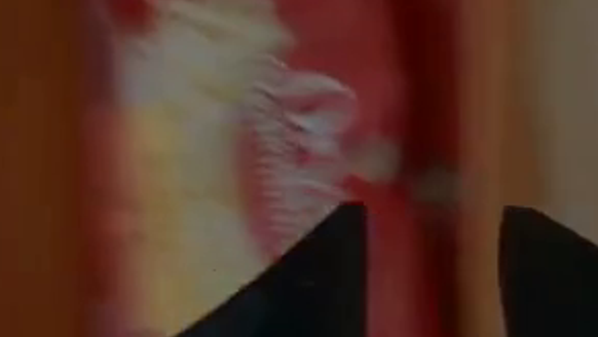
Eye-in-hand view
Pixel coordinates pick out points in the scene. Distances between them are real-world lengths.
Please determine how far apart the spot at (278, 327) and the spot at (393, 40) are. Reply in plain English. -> 5.6 inches or so.
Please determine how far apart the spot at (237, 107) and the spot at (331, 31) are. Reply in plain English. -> 1.6 inches or so.
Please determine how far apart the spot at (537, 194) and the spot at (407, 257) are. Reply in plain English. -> 1.7 inches or so.
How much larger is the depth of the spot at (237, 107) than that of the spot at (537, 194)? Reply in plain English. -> The spot at (237, 107) sits 1.3 inches further back.
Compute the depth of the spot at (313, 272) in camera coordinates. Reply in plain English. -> Estimated at 3.1 inches.
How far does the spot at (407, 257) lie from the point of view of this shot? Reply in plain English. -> Its depth is about 7.7 inches.
